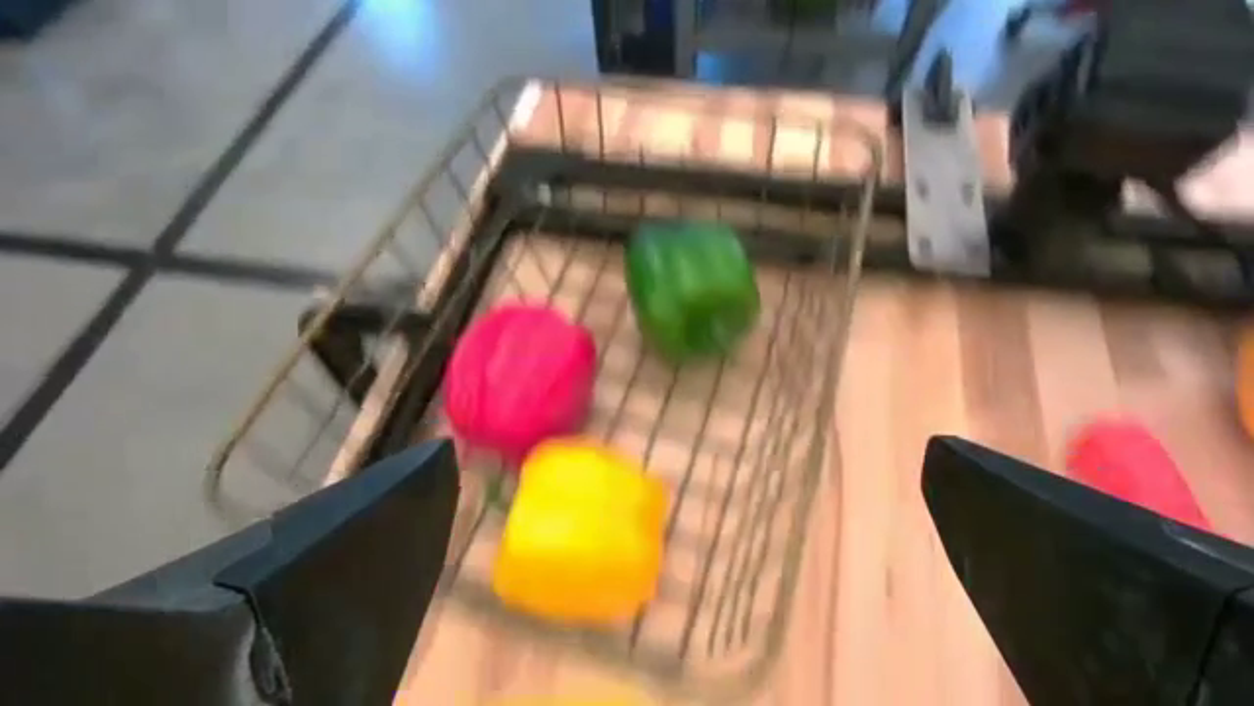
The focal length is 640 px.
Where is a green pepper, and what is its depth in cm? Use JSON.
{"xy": [690, 287], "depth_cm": 35.0}
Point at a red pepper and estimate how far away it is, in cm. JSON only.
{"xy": [520, 375], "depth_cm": 31.9}
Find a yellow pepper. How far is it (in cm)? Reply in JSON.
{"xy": [580, 526], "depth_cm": 27.0}
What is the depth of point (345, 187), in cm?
181.8
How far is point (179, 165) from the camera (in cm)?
193.4
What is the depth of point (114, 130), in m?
2.06
